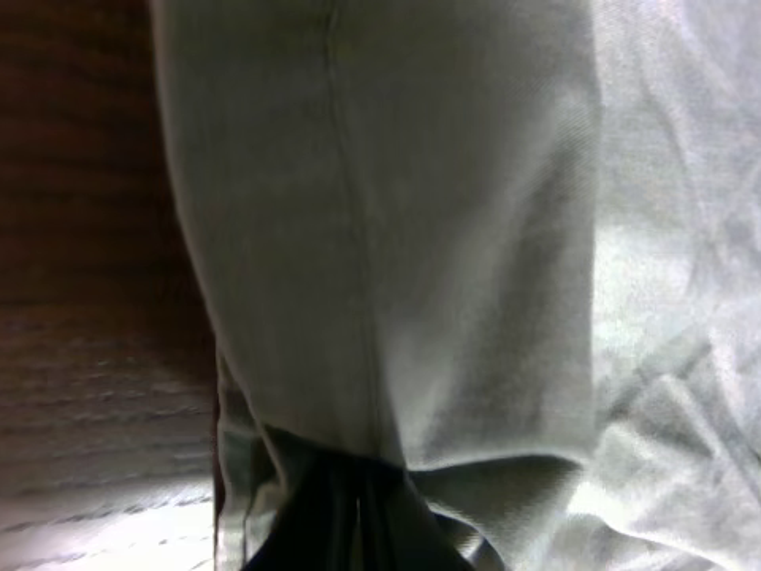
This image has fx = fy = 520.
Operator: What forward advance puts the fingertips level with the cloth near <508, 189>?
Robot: 0.016 metres more.
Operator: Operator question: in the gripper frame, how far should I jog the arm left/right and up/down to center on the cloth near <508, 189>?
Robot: It's 0.027 metres right and 0.048 metres up.
